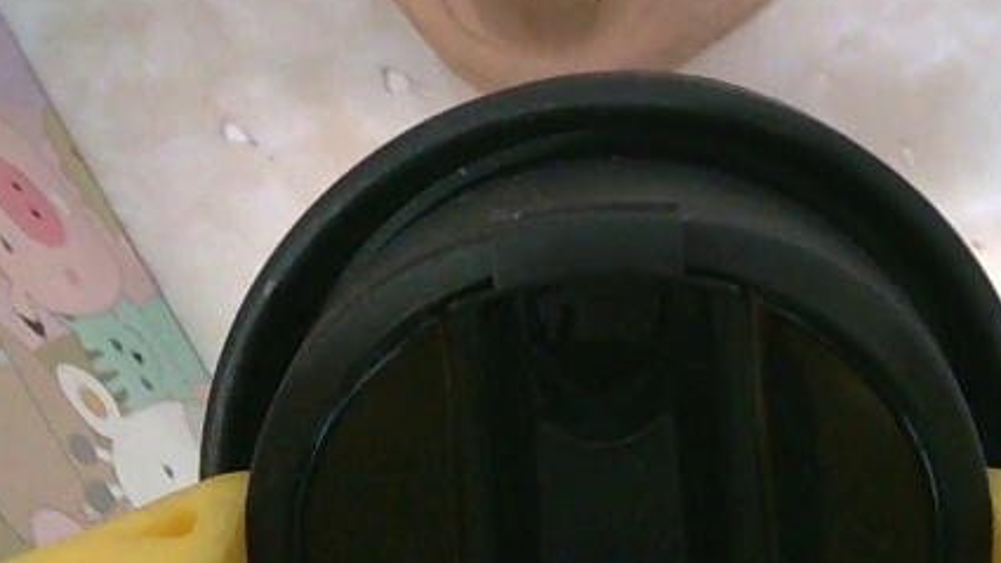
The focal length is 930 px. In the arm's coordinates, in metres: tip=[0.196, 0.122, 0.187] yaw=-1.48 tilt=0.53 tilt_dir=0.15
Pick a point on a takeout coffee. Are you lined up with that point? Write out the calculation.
Takeout coffee: pixel (613, 455)
Spot straight below the gripper: (619, 532)
Error right in the image ≈ 0.000 m
Error up in the image ≈ 0.010 m
Image right, in the arm's axes = (cos(yaw), sin(yaw)) = (cos(-1.48), sin(-1.48)) = (0.091, -0.996)
Image up, in the arm's axes = (-sin(yaw), cos(yaw)) = (0.996, 0.091)
Move = error right · image right + error up · image up = 0.000 · (0.091, -0.996) + 0.010 · (0.996, 0.091) = (0.010, 0.001) m
Target = tip + move = (0.196, 0.122) + (0.010, 0.001) = (0.206, 0.123) m
Distance to move = √(0.010² + 0.001²) = 0.010 m
Lined up (within 0.02 m)? 0.010 < 0.02, so yes
